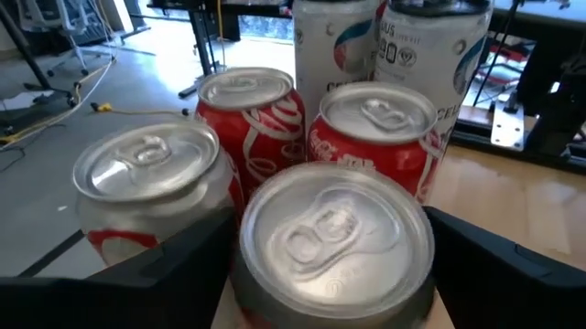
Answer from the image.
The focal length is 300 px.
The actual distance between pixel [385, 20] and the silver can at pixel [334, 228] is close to 5.3 inches.
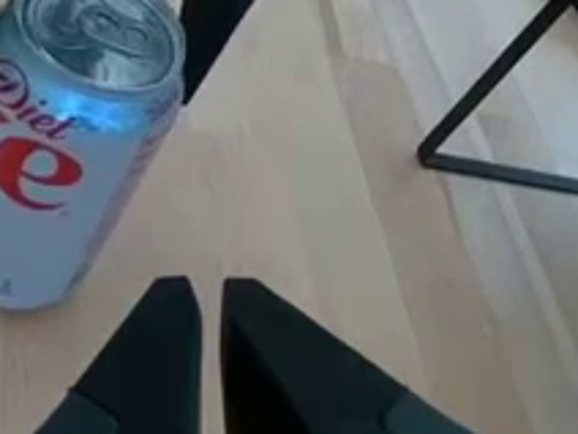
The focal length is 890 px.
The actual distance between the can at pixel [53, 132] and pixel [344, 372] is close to 7.4 inches.
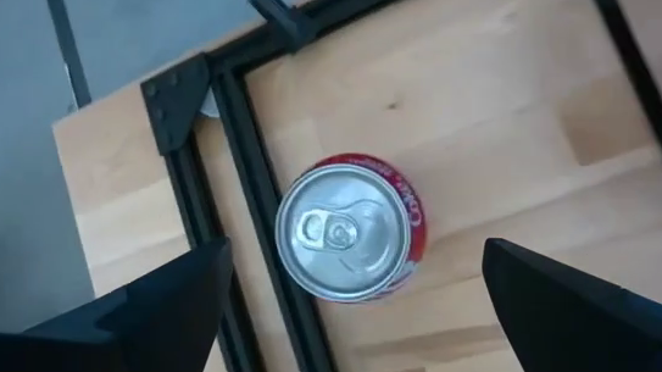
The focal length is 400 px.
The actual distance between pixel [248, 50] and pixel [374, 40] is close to 3.7 inches.
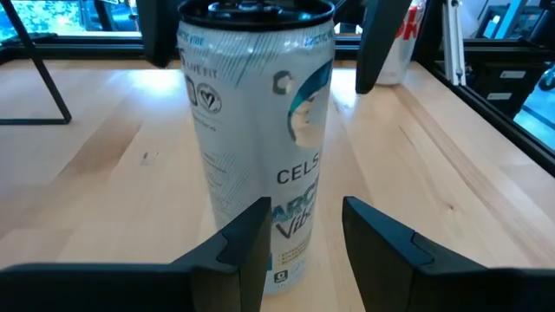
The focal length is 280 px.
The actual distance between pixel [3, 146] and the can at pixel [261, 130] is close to 13.3 inches.
